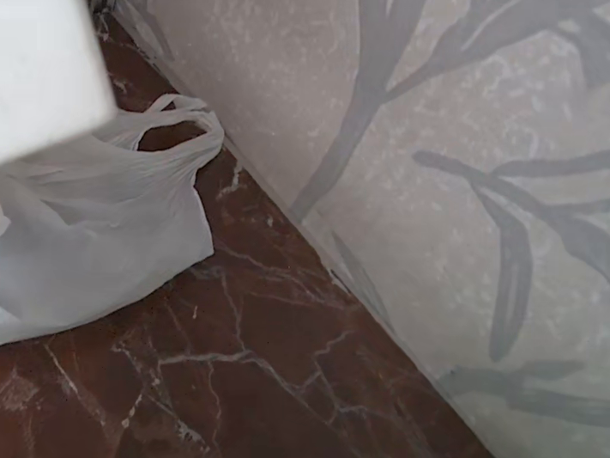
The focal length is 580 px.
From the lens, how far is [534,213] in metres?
0.51

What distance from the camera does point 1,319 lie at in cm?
35.9

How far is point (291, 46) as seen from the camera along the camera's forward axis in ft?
1.95

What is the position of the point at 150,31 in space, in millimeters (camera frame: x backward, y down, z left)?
(-711, -238, 197)

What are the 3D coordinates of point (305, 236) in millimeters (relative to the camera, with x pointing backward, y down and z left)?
(-623, 6, 6)

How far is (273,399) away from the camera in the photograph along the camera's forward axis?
0.48m

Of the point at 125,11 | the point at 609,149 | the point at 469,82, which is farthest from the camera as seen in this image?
the point at 125,11

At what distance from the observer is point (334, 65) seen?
0.57 m

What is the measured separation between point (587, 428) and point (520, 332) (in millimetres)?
75

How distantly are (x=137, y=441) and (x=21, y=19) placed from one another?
0.39m

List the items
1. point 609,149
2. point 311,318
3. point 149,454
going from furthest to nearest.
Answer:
point 311,318, point 609,149, point 149,454

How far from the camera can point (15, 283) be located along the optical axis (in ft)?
1.31

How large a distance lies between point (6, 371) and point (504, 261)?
0.40m

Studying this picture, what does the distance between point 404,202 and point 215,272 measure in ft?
0.59

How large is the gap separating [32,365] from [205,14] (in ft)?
1.38

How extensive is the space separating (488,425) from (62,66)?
573 millimetres

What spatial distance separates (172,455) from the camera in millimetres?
416

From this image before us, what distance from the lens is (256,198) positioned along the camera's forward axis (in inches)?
24.13

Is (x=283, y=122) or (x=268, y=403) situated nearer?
(x=268, y=403)

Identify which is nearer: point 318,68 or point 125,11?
point 318,68

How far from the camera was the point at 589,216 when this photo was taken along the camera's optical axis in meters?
0.49

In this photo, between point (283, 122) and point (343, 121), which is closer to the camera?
point (343, 121)

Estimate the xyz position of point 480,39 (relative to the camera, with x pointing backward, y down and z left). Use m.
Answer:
(-0.488, -0.135, -0.124)
